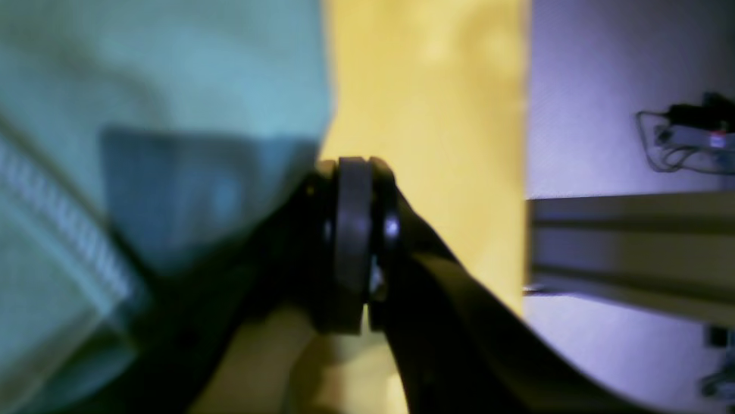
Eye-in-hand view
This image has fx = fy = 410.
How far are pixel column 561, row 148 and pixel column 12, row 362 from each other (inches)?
Close to 47.2 inches.
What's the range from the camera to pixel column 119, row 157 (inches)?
4.4 inches.
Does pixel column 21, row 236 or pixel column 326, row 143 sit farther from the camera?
Pixel column 326, row 143 is further.
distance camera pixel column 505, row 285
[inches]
About 6.7 inches.
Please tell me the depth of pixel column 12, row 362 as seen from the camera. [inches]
Estimated at 4.0 inches.
